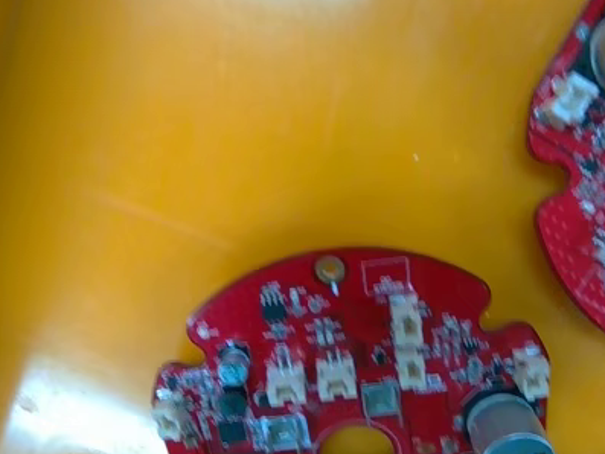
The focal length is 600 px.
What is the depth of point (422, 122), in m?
0.13
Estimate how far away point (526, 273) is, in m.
0.14
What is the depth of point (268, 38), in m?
0.12
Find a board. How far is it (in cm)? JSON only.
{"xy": [354, 401], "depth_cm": 13.8}
